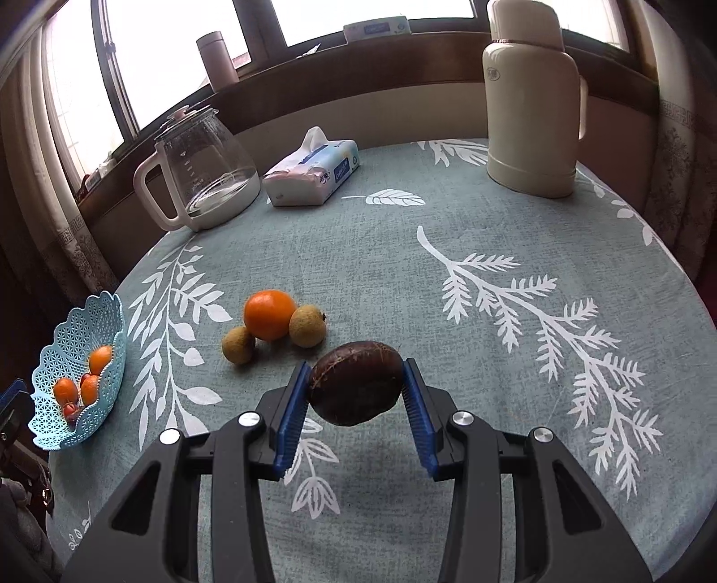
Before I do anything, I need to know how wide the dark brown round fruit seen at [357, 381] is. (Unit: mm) 39 mm
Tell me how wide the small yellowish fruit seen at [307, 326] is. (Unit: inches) 1.0 in
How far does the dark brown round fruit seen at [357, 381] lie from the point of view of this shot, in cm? 9.8 cm
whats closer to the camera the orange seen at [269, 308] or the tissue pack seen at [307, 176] the orange
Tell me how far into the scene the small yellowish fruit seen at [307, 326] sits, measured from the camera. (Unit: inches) 7.1 in
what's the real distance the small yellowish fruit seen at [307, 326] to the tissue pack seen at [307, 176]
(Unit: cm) 21.6 cm
